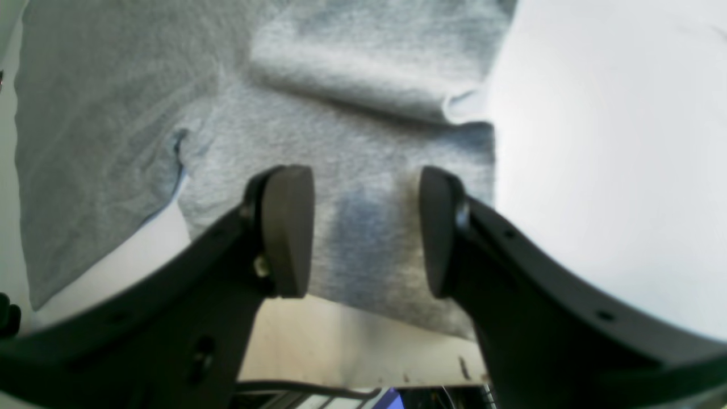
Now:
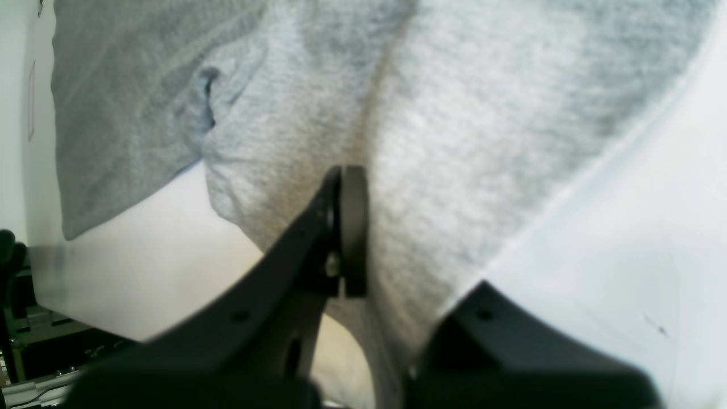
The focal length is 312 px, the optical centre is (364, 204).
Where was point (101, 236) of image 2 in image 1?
[68, 297]
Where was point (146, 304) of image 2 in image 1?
hidden
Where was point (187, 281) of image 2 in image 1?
hidden
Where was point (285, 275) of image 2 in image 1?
on the gripper
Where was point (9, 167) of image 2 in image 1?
out of view
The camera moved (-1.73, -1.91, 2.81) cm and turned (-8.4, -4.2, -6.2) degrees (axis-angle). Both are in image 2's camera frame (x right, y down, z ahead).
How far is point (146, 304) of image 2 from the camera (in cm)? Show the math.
Same point in image 1: hidden, so can't triangulate
Depth by eye ≈ 30.4 cm
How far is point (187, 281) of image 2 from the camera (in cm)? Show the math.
Same point in image 1: hidden, so can't triangulate
Depth by eye ≈ 24.8 cm
